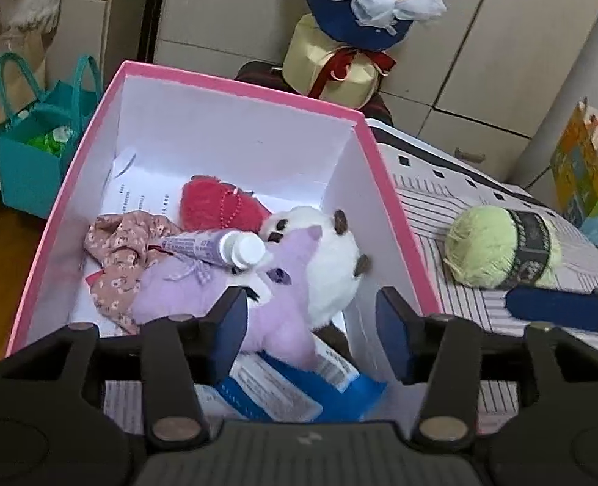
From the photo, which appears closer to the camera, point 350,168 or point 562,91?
point 350,168

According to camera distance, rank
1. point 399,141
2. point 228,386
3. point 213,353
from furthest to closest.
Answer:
point 399,141 → point 228,386 → point 213,353

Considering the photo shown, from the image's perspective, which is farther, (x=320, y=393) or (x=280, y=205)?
(x=280, y=205)

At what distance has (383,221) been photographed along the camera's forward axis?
31.4 cm

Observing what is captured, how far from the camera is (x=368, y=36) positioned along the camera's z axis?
2.416 ft

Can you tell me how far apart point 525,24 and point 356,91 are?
1.714 ft

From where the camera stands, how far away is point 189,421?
0.07 metres

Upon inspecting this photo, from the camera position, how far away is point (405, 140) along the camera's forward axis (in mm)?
614

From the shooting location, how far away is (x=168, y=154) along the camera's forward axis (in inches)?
15.12

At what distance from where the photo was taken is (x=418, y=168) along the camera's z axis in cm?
56.2

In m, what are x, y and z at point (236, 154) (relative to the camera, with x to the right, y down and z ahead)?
(-0.055, -0.077, 0.392)

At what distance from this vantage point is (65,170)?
33.00 inches

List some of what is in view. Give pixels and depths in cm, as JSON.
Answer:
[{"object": "pink box", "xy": [240, 119], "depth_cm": 36.8}]

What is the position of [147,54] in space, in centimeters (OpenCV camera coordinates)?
(-37.5, -45.5, 100.5)

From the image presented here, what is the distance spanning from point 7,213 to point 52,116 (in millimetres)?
385

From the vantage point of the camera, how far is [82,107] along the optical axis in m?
0.95

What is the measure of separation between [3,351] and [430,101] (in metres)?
1.21

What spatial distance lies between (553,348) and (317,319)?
0.788 feet
